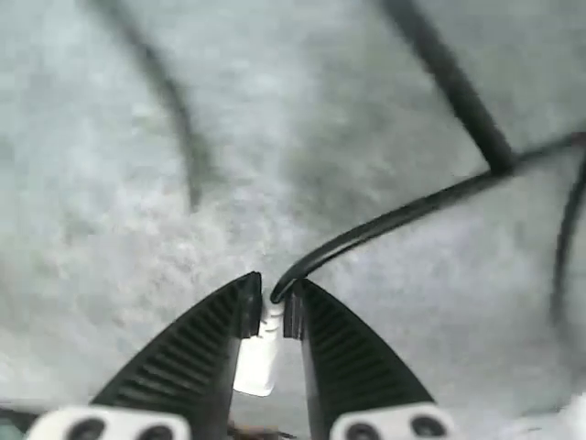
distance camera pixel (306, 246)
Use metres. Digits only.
0.146
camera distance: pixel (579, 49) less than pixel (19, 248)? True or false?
true
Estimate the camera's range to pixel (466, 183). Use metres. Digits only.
0.125
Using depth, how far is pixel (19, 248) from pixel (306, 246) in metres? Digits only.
0.109
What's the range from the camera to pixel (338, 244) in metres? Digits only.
0.144
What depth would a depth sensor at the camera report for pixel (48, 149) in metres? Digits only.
0.131
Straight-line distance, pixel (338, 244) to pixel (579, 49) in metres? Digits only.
0.085
